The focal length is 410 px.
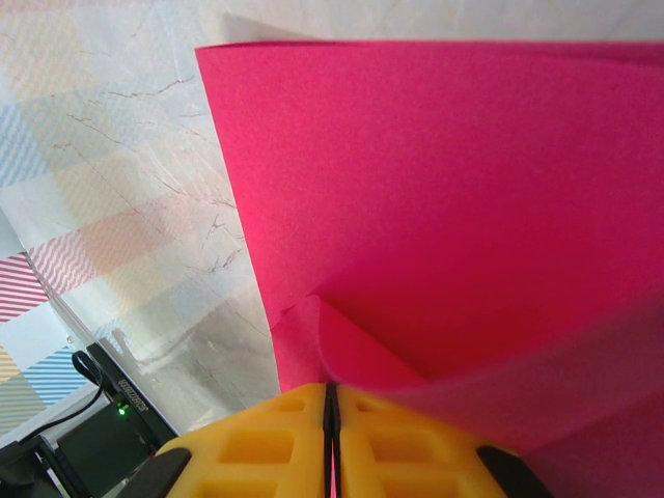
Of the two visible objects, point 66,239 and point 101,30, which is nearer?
point 101,30

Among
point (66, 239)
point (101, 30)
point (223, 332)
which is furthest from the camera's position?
point (66, 239)

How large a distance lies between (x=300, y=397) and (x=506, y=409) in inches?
1.53

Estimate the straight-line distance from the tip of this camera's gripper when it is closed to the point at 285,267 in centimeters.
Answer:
3.5

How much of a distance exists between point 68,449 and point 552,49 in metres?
0.411

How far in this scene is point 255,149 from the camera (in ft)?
0.227

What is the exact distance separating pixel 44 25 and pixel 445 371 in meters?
0.138

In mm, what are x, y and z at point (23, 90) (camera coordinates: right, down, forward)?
(-121, -64, 161)

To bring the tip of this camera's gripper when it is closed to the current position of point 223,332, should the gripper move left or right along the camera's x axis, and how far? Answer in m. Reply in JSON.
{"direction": "left", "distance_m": 0.035}

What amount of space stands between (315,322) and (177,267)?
0.225 ft

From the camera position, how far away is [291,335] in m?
0.091

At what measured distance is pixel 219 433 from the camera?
0.220 feet

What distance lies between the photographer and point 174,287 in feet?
0.471

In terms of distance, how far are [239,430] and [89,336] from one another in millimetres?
432

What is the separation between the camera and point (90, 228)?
7.56 inches

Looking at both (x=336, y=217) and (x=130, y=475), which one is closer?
(x=336, y=217)

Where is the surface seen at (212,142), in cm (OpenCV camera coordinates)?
(-2.3, -2.2, 8.2)

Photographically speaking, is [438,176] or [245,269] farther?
[245,269]

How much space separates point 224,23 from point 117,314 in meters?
0.230

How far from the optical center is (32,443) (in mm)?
327

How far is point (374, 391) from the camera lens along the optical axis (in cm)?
7.6

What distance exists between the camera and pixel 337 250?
68 millimetres

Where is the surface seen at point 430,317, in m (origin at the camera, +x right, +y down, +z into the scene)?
(0.015, 0.010, 0.061)

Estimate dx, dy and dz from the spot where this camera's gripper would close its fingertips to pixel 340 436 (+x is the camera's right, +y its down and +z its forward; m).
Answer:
(0.001, -0.005, -0.027)

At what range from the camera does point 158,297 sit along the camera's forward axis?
0.165 meters

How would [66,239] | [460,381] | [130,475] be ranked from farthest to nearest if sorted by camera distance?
1. [130,475]
2. [66,239]
3. [460,381]

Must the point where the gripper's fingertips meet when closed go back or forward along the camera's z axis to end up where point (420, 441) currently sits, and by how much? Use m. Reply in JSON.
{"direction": "back", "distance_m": 0.025}
